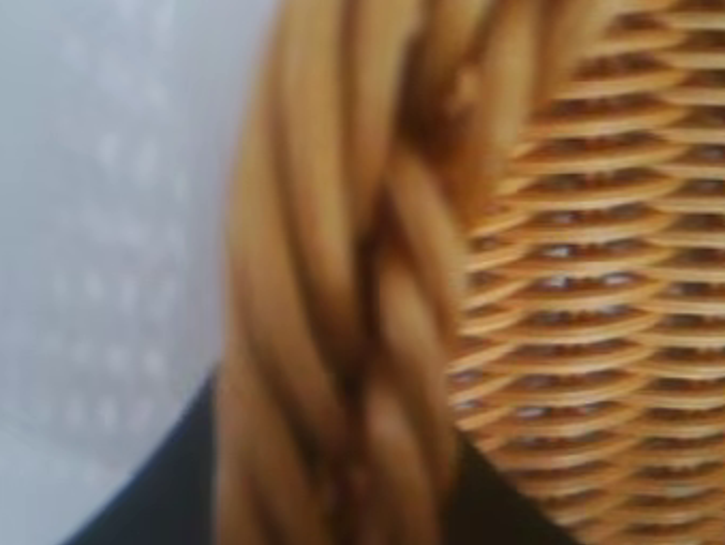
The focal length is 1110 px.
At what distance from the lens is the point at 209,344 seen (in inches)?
6.90

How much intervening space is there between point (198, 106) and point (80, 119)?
0.055 feet

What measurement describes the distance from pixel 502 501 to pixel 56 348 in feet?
0.318

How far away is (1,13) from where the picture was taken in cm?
14.5

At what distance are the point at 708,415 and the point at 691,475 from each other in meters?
0.012

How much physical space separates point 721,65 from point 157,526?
0.124 m

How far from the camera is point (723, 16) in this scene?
0.553 ft

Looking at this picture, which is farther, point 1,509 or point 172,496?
point 1,509

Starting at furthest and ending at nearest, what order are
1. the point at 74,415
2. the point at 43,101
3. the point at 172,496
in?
the point at 74,415
the point at 43,101
the point at 172,496

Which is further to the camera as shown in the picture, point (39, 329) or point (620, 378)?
point (620, 378)

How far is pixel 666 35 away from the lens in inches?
6.59

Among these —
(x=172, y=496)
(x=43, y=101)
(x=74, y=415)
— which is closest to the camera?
(x=172, y=496)

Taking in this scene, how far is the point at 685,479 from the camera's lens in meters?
0.199

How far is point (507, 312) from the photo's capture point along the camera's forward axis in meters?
0.178

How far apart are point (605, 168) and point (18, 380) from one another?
96 millimetres

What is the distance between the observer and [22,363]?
167 millimetres

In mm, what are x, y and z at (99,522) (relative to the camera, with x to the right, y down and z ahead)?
(-20, 19, 85)

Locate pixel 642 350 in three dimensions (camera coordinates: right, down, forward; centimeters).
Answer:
(4.6, 1.3, 18.8)

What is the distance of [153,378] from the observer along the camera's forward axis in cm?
17.5

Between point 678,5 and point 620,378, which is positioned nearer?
point 678,5

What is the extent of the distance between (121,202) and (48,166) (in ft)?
0.039

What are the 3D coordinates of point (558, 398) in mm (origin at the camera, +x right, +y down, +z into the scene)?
(33, 21, 188)

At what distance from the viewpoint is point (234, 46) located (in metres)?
0.156
